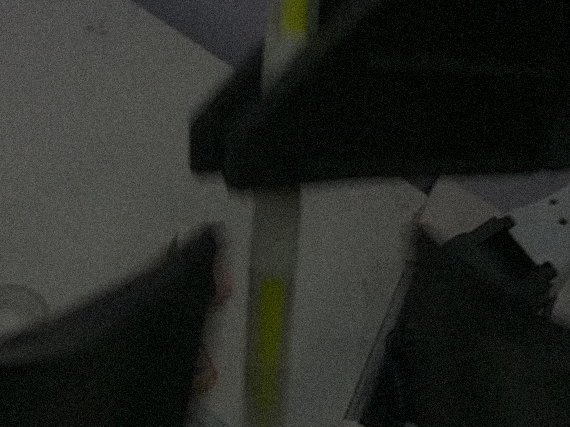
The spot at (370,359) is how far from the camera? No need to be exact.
Approx. 48 centimetres.

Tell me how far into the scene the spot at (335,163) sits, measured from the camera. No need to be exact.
Approx. 11 centimetres.

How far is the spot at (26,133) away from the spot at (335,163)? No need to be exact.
Approx. 47 centimetres.

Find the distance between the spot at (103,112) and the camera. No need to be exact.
Approx. 57 centimetres.

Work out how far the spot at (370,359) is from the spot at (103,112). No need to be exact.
Approx. 35 centimetres.

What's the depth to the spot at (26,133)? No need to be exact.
Approx. 51 centimetres.

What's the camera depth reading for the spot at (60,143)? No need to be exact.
Approx. 51 centimetres.

